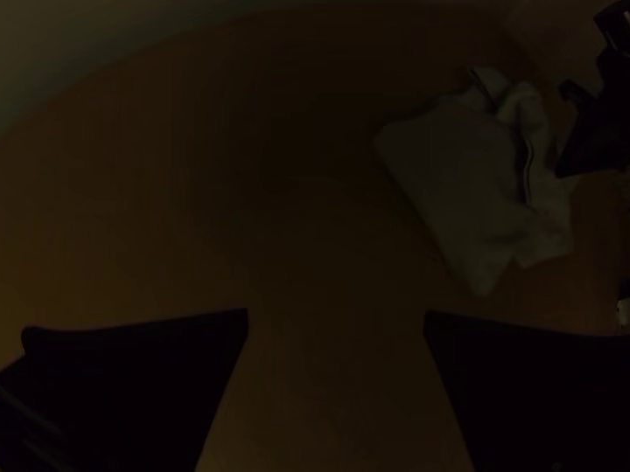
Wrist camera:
- The spot at pixel (185, 128) and the spot at pixel (142, 149): distance? Report lengths in inches. Roughly is fine. Write numbers in words.
- two inches
- Please estimate how far the spot at pixel (266, 13) lies from the spot at pixel (237, 285). Report lengths in inches. Roughly is fine. Write numbers in words.
- fourteen inches
- How much more distant from the viewpoint is the spot at pixel (403, 199) than the spot at pixel (237, 285)? Report lengths in inches. Roughly is fine. Write numbers in words.
- two inches
- What's the straight distance from the spot at pixel (406, 392) over to the spot at pixel (403, 199)? Report lengths in inches. Roughly is fine. Write numbers in words.
- seven inches
- Looking at this photo, is the spot at pixel (266, 13) or the spot at pixel (185, 128) farther from where the picture was taken?
- the spot at pixel (266, 13)
- Could you estimate how far the spot at pixel (406, 392) is from the camera? Report lengths in inches. Roughly is fine. Write numbers in words.
- eight inches
- Checking: how far is the spot at pixel (489, 151) from my camera right now? Report lengths in inches. Roughly is fine. Write numbers in words.
- eleven inches
- Quick one: depth of the spot at pixel (142, 149)? Report lengths in inches. Roughly is fine. Write numbers in words.
- nine inches
